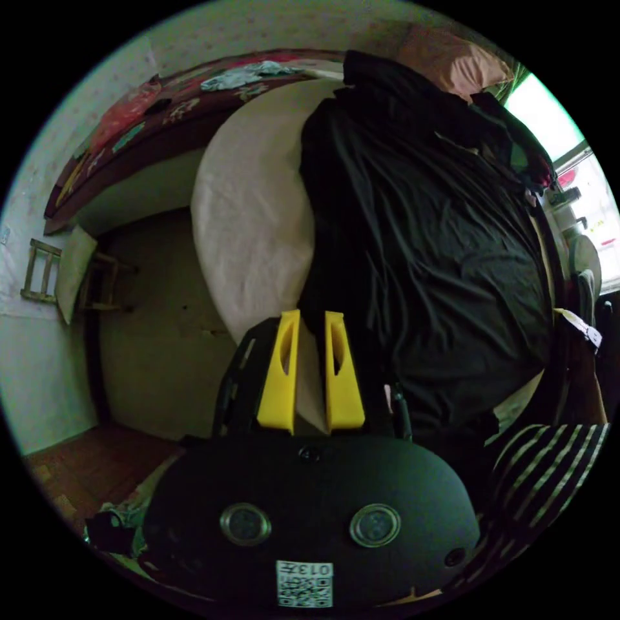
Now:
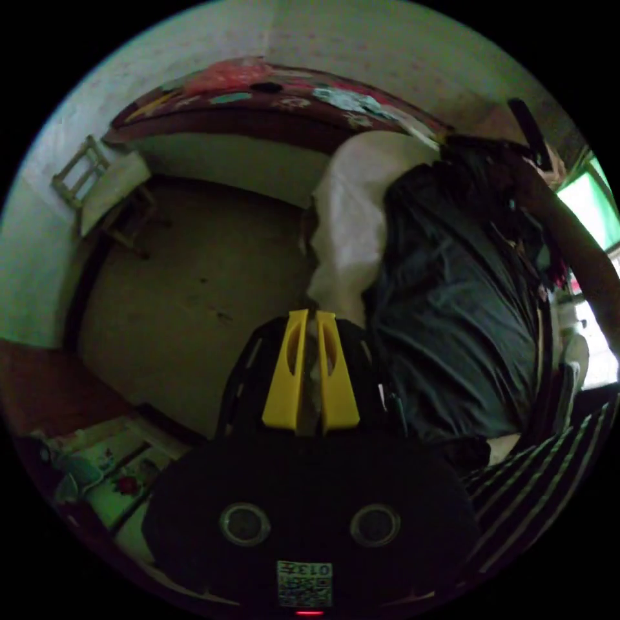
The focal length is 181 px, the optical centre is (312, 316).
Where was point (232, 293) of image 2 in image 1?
[215, 307]
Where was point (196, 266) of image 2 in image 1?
[174, 297]
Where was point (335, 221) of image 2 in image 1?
[209, 237]
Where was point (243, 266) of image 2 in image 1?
hidden
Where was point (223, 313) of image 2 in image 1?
[214, 329]
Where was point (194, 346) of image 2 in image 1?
[202, 368]
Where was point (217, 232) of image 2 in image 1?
[179, 257]
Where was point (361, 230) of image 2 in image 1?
[240, 232]
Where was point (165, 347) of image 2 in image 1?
[179, 379]
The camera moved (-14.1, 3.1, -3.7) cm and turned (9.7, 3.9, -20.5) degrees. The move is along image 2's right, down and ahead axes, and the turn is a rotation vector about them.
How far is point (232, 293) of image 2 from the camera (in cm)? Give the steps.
Same point in image 1: (215, 307)
Lens distortion: too large to triangulate
Depth ≈ 94.4 cm
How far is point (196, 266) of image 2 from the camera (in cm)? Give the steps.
Same point in image 1: (174, 297)
Lens distortion: too large to triangulate
Depth ≈ 90.9 cm
